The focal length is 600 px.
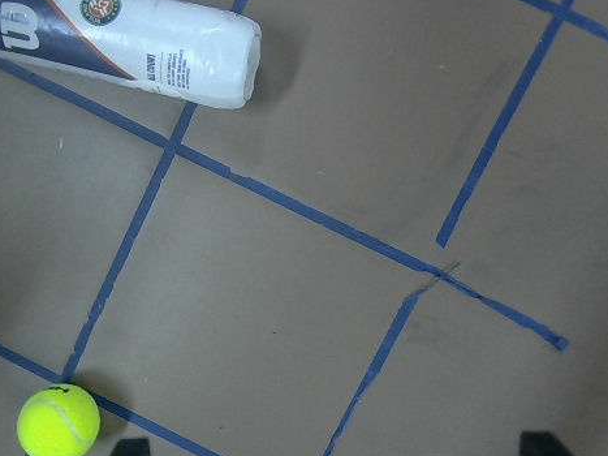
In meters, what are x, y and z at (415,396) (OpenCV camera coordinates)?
(0.097, 0.147, 0.529)

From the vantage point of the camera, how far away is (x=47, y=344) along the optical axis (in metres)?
0.541

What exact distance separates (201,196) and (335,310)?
153 mm

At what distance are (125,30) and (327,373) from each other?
32.7cm

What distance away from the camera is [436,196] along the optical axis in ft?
1.688

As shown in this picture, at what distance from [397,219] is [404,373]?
134mm

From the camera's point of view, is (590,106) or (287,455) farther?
(287,455)

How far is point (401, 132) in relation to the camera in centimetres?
51.2

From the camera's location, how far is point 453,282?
52.0 cm

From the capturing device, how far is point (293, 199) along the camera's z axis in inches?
20.49

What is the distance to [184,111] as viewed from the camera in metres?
0.519

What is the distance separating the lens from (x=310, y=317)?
1.731ft

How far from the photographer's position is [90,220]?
0.530m

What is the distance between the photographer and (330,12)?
0.507 m

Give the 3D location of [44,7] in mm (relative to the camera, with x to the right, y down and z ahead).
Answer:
(-199, -170, 459)

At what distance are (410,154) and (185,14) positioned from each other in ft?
0.698

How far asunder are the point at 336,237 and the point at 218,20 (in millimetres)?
201

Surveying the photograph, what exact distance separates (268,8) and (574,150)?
281mm

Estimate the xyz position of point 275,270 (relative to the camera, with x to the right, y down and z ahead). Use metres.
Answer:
(-0.025, 0.037, 0.526)

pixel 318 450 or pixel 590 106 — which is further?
pixel 318 450
